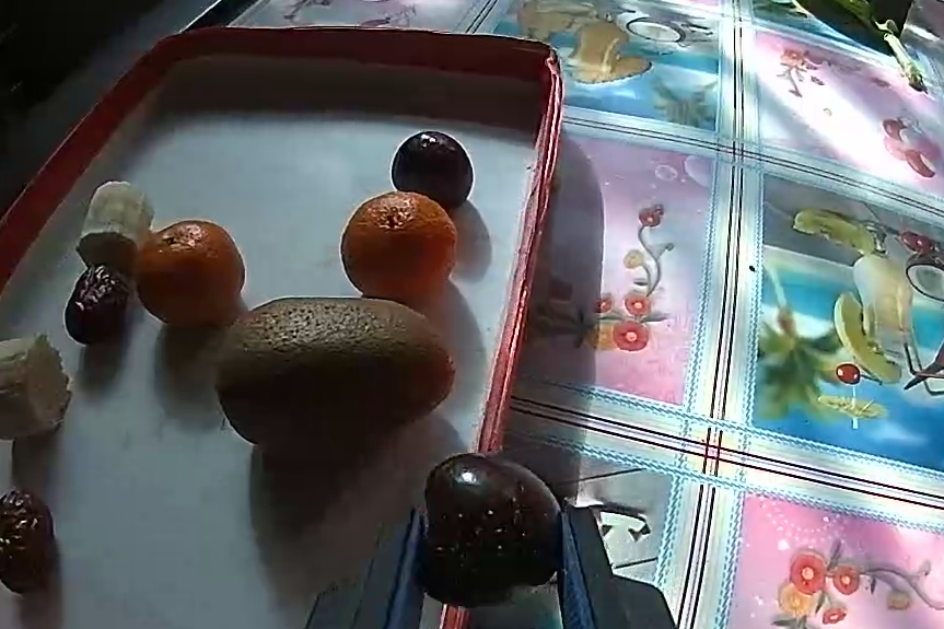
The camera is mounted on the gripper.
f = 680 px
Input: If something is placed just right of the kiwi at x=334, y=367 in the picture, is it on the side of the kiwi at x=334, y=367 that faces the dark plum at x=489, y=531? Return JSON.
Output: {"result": "yes"}
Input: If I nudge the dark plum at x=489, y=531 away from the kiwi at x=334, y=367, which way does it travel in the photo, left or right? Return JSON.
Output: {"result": "right"}
